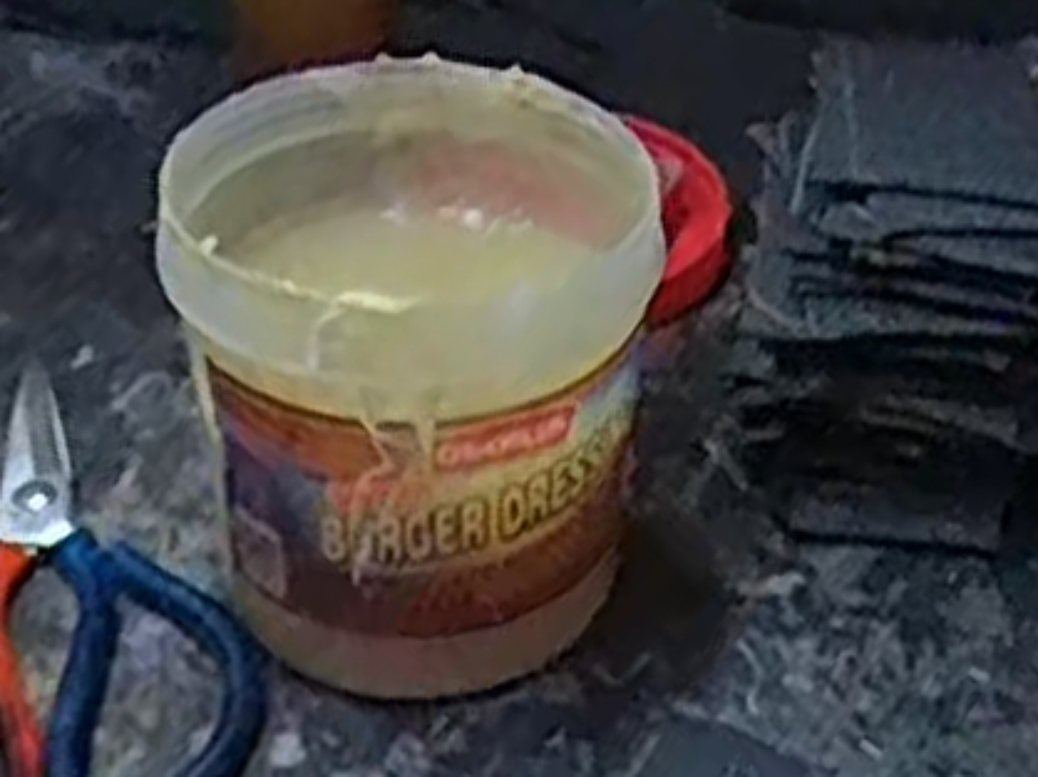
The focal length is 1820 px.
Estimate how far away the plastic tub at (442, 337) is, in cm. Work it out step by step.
Edge pixels: (419, 55), (415, 699)
Actual size ≈ 17.1 cm
Apparent size = √((419 − 415)² + (699 − 55)²) = 644 px
Distance = focal length × actual size / apparent size = 1820 × 17.1 / 644 = 48.3 cm
